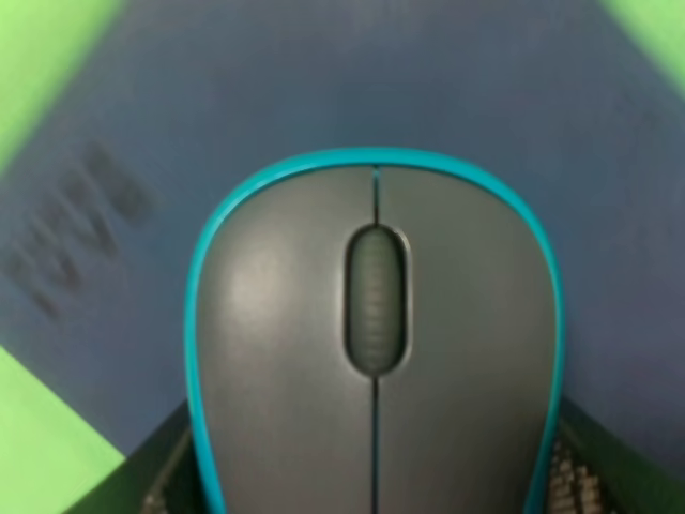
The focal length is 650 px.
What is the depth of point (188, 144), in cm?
15.7
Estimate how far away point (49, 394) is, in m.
0.186
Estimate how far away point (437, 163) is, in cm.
10.9
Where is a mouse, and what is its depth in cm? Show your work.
Pixel: (375, 329)
Edges: (185, 330), (562, 330)
Size in the image = 562 − 185 = 377 px
Physical size ≈ 6.0 cm
Distance = focal length × physical size / size in the image = 650 × 6.0 / 377 = 10.3 cm
